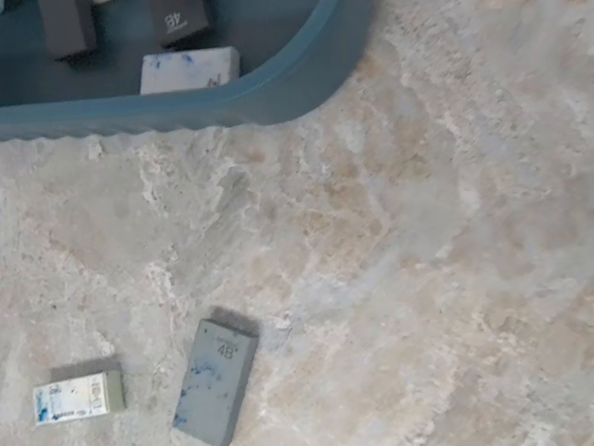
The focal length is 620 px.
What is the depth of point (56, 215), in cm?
30.2
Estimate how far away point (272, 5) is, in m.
0.26
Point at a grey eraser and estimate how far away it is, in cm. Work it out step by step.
Location: (222, 349)
Endpoints: (200, 439), (228, 328)
Span in pixels = √((228 - 200)² + (439 - 328)²) = 114 px
Actual span ≈ 4.4 cm
Depth = focal length · actual span / span in pixels = 620 · 4.4 / 114 = 23.9 cm
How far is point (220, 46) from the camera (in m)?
0.27
